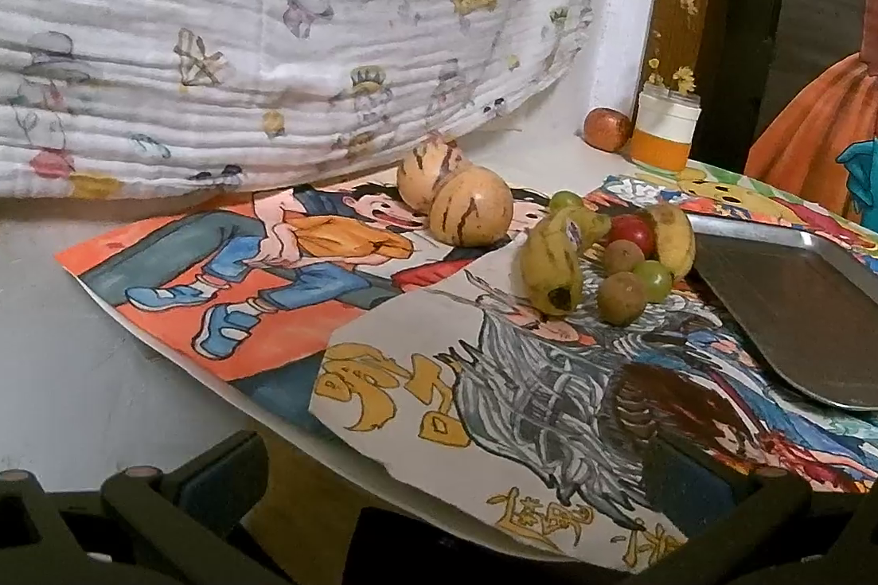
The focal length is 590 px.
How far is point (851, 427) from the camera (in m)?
0.243
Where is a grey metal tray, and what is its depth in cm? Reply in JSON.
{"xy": [818, 314], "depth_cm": 36.3}
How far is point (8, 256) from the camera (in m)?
0.230
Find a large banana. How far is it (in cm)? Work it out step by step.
Position in the image: (553, 247)
Edge pixels: (522, 244), (580, 267)
Size in the image = √((580 - 522)² + (267 - 244)²) = 62 px
Real size ≈ 3.4 cm
Distance from the camera = focal length × real size / size in the image = 590 × 3.4 / 62 = 32.4 cm
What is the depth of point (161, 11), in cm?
23.7
